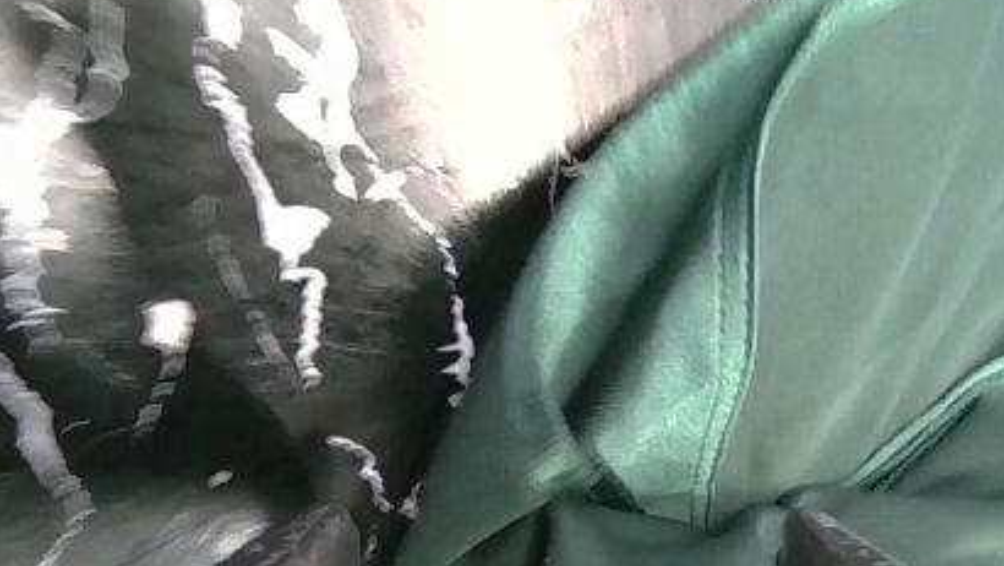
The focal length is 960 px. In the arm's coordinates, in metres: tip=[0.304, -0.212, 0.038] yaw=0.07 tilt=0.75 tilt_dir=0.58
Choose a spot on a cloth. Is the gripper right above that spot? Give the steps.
Cloth: pixel (841, 278)
Where the gripper would land: (514, 480)
Error right in the picture: about 0.097 m
Error up in the picture: about 0.008 m
Picture right, in the arm's axes = (cos(yaw), sin(yaw)) = (cos(0.07), sin(0.07)) = (0.998, 0.070)
Picture up, in the arm's axes = (-sin(yaw), cos(yaw)) = (-0.070, 0.998)
Move = error right * picture right + error up * picture up = 0.097 * (0.998, 0.070) + 0.008 * (-0.070, 0.998) = (0.096, 0.015) m
Target = tip + move = (0.304, -0.212) + (0.096, 0.015) = (0.400, -0.197) m
Length of the move = sqrt(0.096^2 + 0.015^2) = 0.097 m
Lined up (within 0.02 m)? 0.097 >= 0.02, so no
